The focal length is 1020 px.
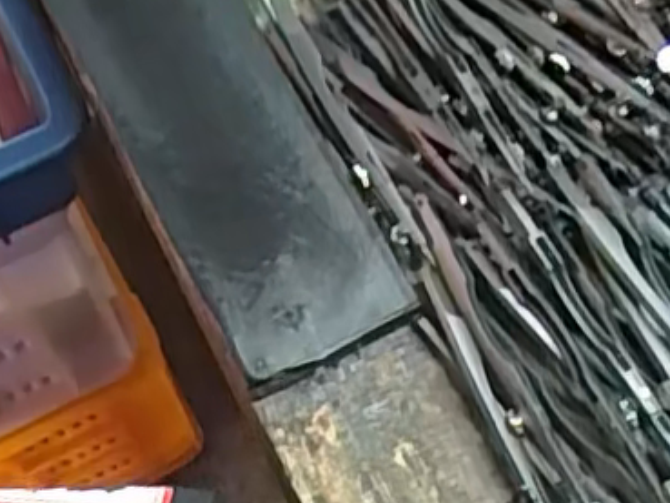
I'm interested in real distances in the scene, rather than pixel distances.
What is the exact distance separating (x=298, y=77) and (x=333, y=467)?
0.127 m

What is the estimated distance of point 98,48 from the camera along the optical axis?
0.337 metres

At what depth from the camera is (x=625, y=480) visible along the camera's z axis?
0.938 feet

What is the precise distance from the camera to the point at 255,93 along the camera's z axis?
33.7cm

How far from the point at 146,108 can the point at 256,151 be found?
40 millimetres

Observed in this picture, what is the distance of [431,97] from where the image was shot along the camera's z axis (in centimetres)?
32.0

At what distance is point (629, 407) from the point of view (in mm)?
295

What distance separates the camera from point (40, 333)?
0.596m

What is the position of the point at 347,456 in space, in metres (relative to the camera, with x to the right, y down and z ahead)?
(0.003, 0.061, 0.305)

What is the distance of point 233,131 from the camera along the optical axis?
1.084 feet

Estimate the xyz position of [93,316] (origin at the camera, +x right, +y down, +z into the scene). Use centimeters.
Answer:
(-14.7, 4.0, 61.0)

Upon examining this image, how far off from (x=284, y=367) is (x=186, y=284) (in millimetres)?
41

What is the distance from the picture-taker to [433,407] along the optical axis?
0.312 m

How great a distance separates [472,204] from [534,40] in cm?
5.4

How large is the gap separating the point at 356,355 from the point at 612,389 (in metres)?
0.074

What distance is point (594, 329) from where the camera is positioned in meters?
0.298

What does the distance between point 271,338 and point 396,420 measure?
45 millimetres

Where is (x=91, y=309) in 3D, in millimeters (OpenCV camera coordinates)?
(-146, 35, 600)
